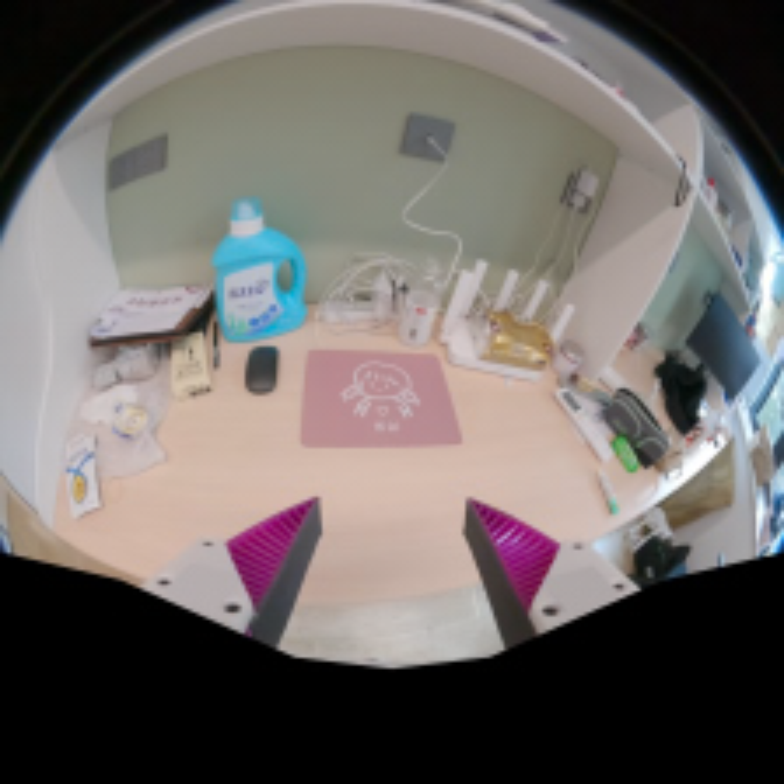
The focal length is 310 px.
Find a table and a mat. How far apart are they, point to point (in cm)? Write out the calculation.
Table: pixel (211, 491), depth: about 36.1 cm
Mat: pixel (379, 397), depth: about 52.8 cm
Difference across the image: about 26.8 cm
Depth difference = 52.8 - 36.1 = 16.7 cm
Straight-line distance = sqrt(difference across the image^2 + depth difference^2) = sqrt(26.8^2 + 16.7^2) = 31.6 cm
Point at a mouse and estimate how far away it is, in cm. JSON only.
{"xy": [260, 369], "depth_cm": 48.7}
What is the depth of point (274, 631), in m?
0.069
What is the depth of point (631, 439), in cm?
52.3
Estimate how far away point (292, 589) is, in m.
0.094
